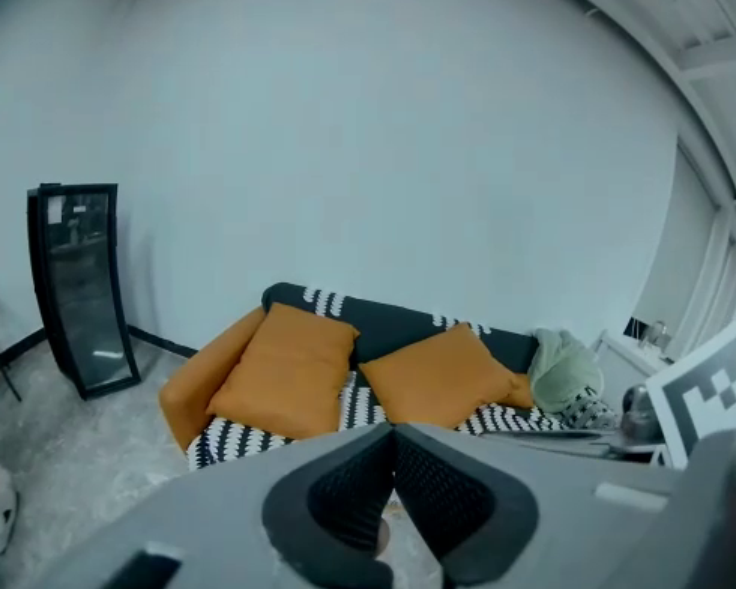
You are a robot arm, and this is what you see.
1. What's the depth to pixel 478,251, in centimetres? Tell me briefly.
Measured from the camera, pixel 478,251 is 95.6 centimetres away.
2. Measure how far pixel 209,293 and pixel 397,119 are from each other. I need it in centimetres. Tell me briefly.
The vector from pixel 209,293 to pixel 397,119 has a length of 122.0 centimetres.
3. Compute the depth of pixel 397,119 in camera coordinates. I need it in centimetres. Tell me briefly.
The estimated depth of pixel 397,119 from the camera is 82.1 centimetres.
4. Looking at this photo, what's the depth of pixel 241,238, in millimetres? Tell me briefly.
The z-distance from the camera to pixel 241,238 is 1006 millimetres.
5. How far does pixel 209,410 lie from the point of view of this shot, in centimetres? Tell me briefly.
The z-distance from the camera to pixel 209,410 is 57.2 centimetres.
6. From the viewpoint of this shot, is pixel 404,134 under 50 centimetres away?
no
